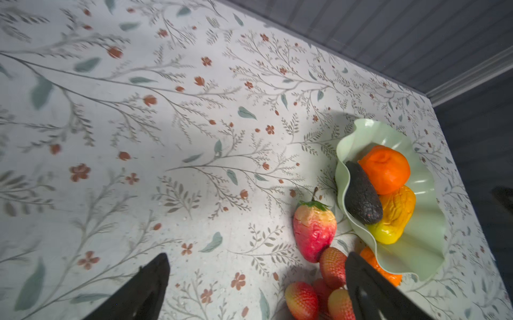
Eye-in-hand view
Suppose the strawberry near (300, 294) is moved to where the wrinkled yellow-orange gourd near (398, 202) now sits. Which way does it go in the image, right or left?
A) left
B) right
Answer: B
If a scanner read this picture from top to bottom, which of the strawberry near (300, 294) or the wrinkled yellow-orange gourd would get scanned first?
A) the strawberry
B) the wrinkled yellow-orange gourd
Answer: B
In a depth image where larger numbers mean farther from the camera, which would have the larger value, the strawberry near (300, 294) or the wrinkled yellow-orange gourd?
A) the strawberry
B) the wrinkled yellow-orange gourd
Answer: B
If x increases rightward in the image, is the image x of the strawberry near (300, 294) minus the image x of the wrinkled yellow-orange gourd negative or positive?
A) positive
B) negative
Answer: B
